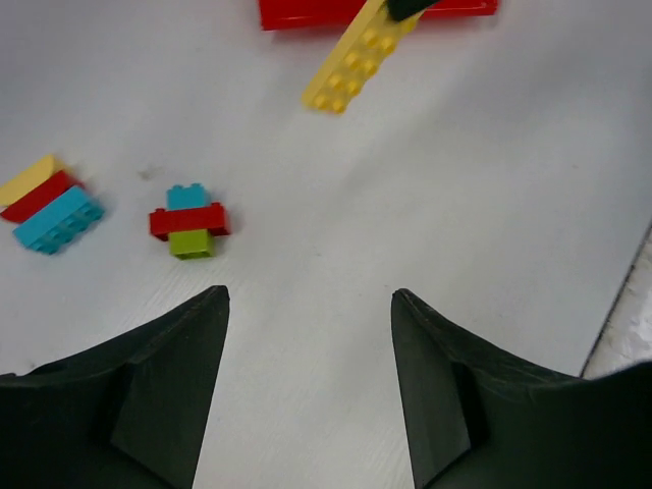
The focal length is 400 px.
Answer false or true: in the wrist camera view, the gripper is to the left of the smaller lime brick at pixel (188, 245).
false
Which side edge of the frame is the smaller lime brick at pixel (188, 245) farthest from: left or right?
right
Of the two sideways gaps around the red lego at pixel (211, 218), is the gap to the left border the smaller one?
yes
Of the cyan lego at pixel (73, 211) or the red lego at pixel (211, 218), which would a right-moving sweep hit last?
the red lego
